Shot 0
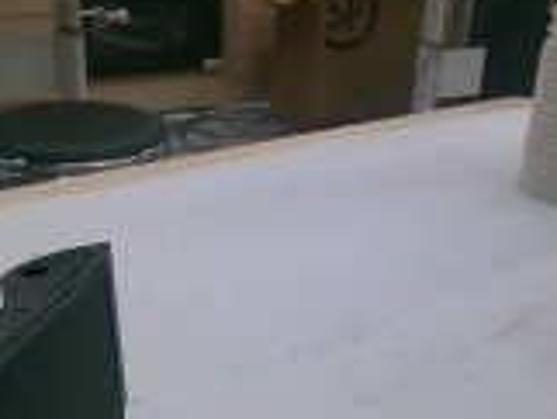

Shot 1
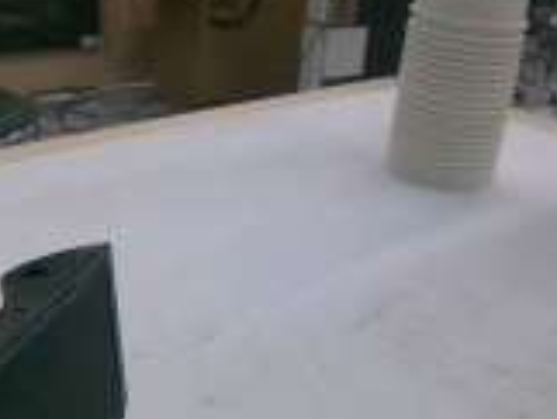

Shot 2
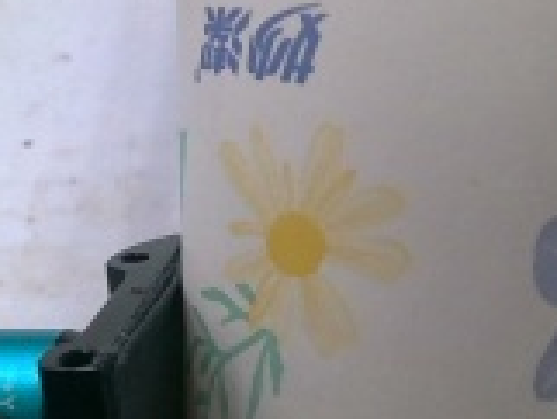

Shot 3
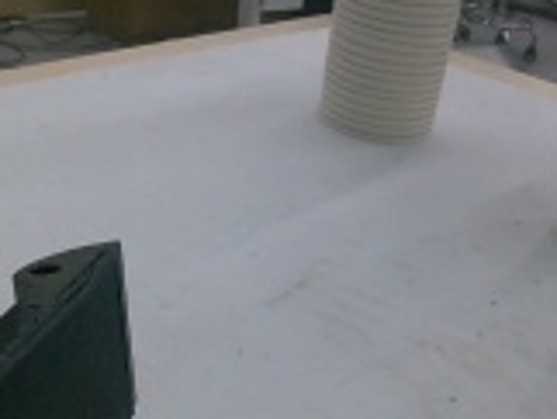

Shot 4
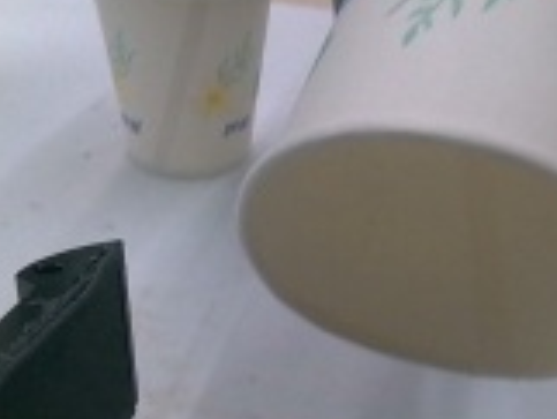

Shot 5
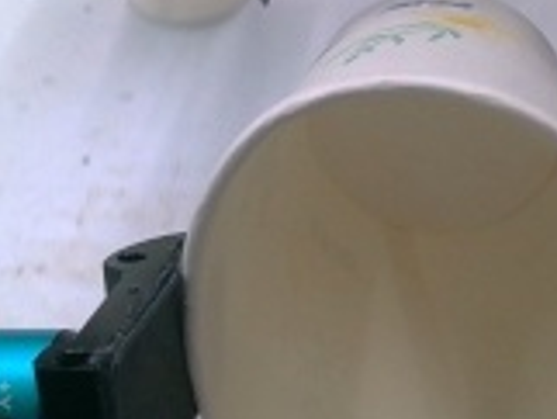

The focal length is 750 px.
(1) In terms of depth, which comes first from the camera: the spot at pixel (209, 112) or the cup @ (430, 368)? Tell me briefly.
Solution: The cup @ (430, 368) is closer to the camera.
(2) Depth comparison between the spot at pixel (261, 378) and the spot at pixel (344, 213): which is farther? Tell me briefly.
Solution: The more distant is the spot at pixel (344, 213).
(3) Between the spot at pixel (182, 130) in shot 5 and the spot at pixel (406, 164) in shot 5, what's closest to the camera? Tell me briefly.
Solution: The closer one is the spot at pixel (406, 164) in shot 5.
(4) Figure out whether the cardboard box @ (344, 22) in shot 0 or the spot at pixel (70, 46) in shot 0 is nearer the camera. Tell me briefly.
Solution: The spot at pixel (70, 46) in shot 0 is closest.
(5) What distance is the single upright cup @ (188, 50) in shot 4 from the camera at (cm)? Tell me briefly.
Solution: That's 28.4 cm.
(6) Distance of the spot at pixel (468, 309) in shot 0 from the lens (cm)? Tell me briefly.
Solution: Depth: 33.7 cm.
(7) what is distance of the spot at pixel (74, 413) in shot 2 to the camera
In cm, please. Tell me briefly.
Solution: Roughly 7.3 cm.
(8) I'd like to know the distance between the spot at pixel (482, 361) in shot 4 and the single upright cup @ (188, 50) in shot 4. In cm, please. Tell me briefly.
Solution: About 19.6 cm apart.
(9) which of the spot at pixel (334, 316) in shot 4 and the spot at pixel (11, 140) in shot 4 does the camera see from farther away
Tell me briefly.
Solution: It's the spot at pixel (11, 140) in shot 4.
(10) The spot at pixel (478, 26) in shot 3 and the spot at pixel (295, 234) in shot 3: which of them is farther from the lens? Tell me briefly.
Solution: The spot at pixel (478, 26) in shot 3.
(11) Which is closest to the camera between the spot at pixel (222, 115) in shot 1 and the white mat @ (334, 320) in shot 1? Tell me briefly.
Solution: The nearer one is the white mat @ (334, 320) in shot 1.
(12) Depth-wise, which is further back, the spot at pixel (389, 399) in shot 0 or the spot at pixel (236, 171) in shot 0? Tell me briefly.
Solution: The spot at pixel (236, 171) in shot 0 is farther.
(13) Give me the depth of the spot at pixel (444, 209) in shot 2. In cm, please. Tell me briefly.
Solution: Approximately 6.9 cm.
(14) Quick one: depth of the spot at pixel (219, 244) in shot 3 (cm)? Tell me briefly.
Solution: 32.1 cm, roughly.
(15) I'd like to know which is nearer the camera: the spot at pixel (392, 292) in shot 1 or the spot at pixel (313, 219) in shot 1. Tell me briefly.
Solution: The spot at pixel (392, 292) in shot 1 is closest.
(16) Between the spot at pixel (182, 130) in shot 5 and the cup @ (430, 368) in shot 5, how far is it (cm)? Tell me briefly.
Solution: 17.4 cm or so.
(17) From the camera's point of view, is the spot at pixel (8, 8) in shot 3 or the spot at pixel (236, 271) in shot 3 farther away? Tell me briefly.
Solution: The spot at pixel (8, 8) in shot 3 sits farther back.
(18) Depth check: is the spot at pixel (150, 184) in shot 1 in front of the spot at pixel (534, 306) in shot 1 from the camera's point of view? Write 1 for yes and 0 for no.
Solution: 0
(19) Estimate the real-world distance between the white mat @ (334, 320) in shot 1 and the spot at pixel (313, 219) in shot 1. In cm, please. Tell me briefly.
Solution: 10.4 cm
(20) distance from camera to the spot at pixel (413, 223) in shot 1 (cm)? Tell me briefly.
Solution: 41.8 cm, roughly.
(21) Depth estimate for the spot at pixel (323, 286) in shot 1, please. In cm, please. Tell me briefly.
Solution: The camera is 34.2 cm from the spot at pixel (323, 286) in shot 1.
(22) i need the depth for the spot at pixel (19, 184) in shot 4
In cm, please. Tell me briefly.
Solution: I'd estimate 31.2 cm.
